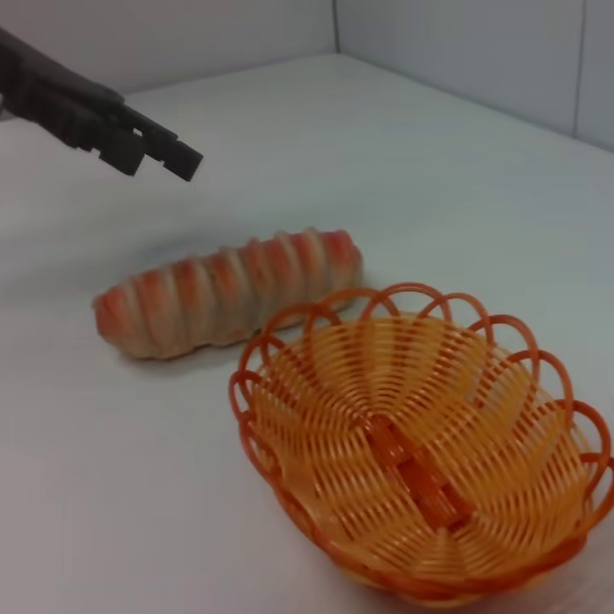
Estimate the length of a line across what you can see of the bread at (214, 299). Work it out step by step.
Real size ≈ 14.5 cm
Opposite edges: (99, 331), (363, 259)
Size in the image = √((363 - 99)² + (331 - 259)²) = 274 px
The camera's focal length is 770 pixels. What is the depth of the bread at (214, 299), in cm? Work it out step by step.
Depth = focal length × real size / size in the image = 770 × 14.5 / 274 = 40.7 cm
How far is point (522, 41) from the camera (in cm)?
67.8
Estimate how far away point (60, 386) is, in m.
0.398
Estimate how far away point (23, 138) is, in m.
0.756
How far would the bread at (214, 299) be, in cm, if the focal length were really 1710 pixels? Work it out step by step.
Depth = focal length × real size / size in the image = 1710 × 14.5 / 274 = 90.5 cm
